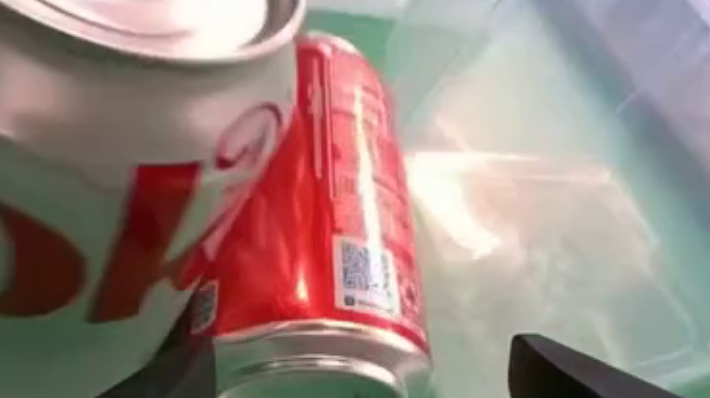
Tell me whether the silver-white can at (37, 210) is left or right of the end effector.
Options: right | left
left
